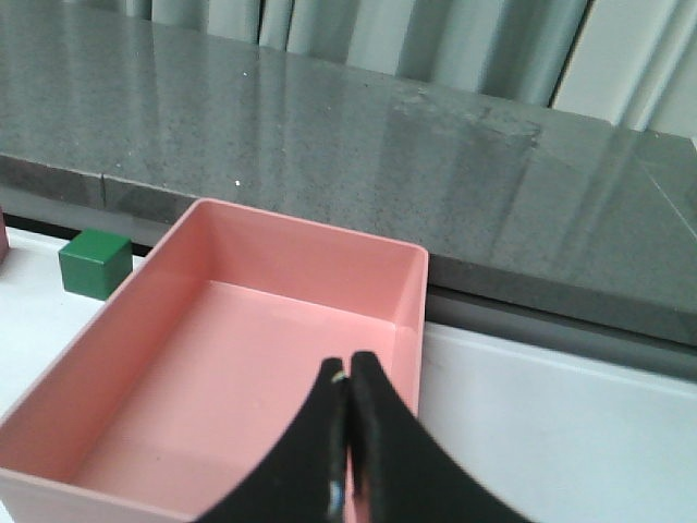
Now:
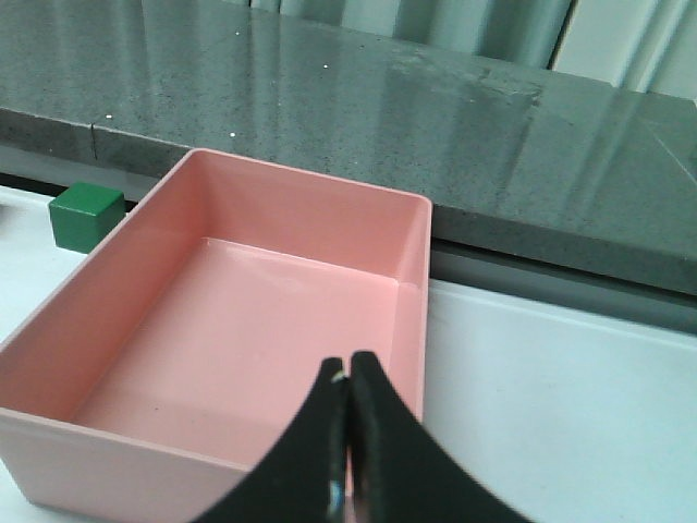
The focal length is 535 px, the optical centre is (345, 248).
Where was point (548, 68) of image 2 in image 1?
[548, 106]
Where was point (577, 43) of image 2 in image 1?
[576, 82]
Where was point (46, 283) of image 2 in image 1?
[55, 329]
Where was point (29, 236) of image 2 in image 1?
[40, 281]
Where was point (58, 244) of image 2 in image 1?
[66, 288]
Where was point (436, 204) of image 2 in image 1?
[432, 254]
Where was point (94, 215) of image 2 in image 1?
[102, 262]
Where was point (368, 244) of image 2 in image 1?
[366, 290]
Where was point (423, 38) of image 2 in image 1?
[425, 76]
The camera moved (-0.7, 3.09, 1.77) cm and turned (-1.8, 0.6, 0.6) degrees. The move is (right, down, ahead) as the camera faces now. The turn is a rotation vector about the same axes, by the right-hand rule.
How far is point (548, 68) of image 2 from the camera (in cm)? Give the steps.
Match in image 1: (548, 106)
Lens distortion: small
With the camera's turn undone = (548, 106) rotated by (1.8, -0.6, -0.6) degrees = (542, 86)
Parallax in y = 86 - 68 = 18 px
Pixels from centre = 86 - 248 = -162 px
Depth = (focal length * move down - pixels from centre * move ahead) / parallax = (535 * 3.09 - (-162) * 1.77) / 18 = (1653.15 - (-286.74)) / 18 = 1939.89 / 18 = 107.8 cm
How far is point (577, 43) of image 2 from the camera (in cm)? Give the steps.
Match in image 1: (576, 82)
Lens distortion: small
With the camera's turn undone = (576, 82) rotated by (1.8, -0.6, -0.6) degrees = (570, 62)
Parallax in y = 62 - 43 = 19 px
Pixels from centre = 62 - 248 = -186 px
Depth = (focal length * move down - pixels from centre * move ahead) / parallax = (535 * 3.09 - (-186) * 1.77) / 19 = (1653.15 - (-329.22)) / 19 = 1982.37 / 19 = 104.3 cm
